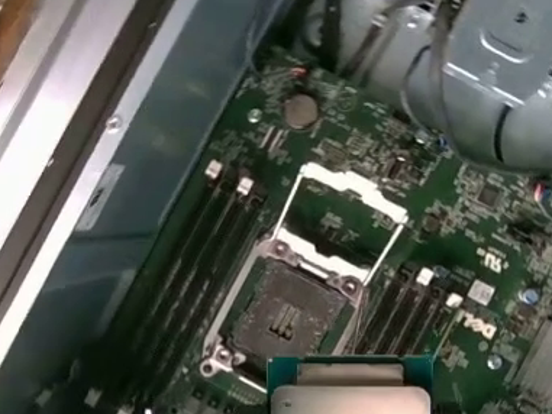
Operator: So how far is the surface at (x=132, y=343) from the surface at (x=413, y=19)? Give it in cm.
Robot: The vector from the surface at (x=132, y=343) to the surface at (x=413, y=19) has a length of 26.1 cm.
Operator: What's the camera's distance to the surface at (x=61, y=65)? Give it in cm.
Robot: The z-distance from the camera to the surface at (x=61, y=65) is 37.9 cm.
Operator: Check the photo: how much farther is the surface at (x=413, y=19) than the surface at (x=438, y=52)? Give it in cm.
Robot: Along the optical axis, the surface at (x=413, y=19) is offset behind the surface at (x=438, y=52) by 8.2 cm.
